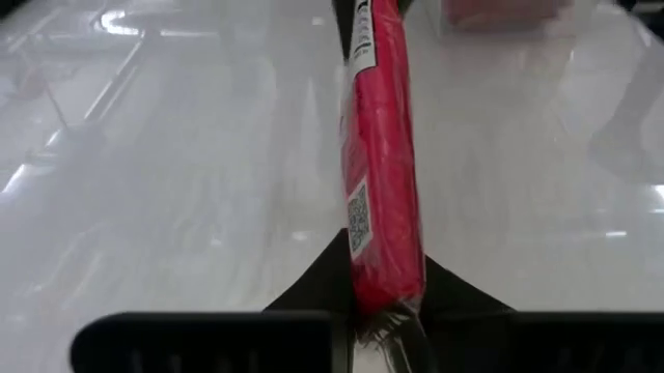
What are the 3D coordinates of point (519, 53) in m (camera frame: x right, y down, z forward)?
(0.178, -0.132, 0.321)

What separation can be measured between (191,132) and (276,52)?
13.0 centimetres

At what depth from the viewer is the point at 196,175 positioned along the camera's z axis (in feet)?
0.769

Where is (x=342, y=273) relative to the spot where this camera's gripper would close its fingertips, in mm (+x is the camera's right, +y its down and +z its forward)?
(-8, -1, -36)

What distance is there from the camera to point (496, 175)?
22.7 cm

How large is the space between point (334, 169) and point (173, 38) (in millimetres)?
262

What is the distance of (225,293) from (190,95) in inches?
7.57

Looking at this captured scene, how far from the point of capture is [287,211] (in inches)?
8.39

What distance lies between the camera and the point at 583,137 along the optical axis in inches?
9.73

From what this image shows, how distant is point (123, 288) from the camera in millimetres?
184

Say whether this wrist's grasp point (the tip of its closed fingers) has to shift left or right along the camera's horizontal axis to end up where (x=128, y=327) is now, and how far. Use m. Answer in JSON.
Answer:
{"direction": "left", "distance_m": 0.031}

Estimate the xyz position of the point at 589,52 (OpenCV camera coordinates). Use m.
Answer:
(0.244, -0.132, 0.317)

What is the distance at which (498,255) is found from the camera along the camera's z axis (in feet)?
0.623

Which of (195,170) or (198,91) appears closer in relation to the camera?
(195,170)

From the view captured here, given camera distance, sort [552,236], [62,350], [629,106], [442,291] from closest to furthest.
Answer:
[442,291] < [62,350] < [552,236] < [629,106]

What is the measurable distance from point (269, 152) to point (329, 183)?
5.4cm

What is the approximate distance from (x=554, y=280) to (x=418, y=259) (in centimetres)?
16.1

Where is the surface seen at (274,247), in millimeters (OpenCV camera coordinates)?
(-35, 34, 197)

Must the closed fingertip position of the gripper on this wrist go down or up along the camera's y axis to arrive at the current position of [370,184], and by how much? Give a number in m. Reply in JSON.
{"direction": "up", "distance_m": 0.020}

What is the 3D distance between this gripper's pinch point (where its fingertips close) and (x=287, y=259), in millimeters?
93

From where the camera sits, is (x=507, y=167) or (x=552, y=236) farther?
(x=507, y=167)

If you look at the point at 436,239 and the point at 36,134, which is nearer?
the point at 436,239

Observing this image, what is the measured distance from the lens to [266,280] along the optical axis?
185 mm

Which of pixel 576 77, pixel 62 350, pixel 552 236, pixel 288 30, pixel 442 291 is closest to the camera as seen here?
pixel 442 291

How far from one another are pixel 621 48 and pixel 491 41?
0.392ft

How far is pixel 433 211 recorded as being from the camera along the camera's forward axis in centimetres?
21.0

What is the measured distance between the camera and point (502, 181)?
0.223 metres
